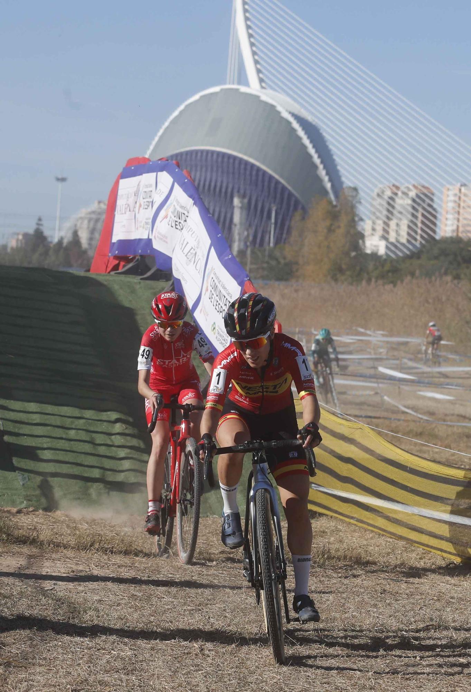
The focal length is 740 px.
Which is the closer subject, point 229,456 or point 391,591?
point 229,456

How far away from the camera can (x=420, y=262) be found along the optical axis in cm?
5809

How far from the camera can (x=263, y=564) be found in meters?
3.95

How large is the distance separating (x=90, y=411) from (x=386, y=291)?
2592cm

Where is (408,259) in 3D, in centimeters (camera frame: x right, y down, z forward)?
(1436, -715, 6153)

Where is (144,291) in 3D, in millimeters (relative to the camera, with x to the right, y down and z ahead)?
(-1622, -977, 13242)

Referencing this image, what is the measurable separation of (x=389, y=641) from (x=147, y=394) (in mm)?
2676

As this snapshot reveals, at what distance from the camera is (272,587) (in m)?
3.93

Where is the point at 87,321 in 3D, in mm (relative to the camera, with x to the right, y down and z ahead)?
(-2364, -385, 11891)

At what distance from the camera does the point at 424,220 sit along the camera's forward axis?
7212 cm

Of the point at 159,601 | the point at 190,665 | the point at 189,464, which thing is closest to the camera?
the point at 190,665

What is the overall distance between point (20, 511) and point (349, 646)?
390 centimetres

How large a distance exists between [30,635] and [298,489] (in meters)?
1.71

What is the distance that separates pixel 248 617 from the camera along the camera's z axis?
478cm

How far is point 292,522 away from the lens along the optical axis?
4.37 metres

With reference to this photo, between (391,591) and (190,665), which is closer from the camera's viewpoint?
(190,665)

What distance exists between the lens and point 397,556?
6598 millimetres

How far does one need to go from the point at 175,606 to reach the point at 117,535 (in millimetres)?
1909

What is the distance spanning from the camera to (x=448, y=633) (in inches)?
188

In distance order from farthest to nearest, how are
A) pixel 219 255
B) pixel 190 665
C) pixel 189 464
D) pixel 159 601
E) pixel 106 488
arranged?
pixel 219 255, pixel 106 488, pixel 189 464, pixel 159 601, pixel 190 665

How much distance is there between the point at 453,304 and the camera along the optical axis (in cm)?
2862

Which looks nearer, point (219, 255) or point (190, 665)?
point (190, 665)

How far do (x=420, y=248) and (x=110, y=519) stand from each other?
63.1m
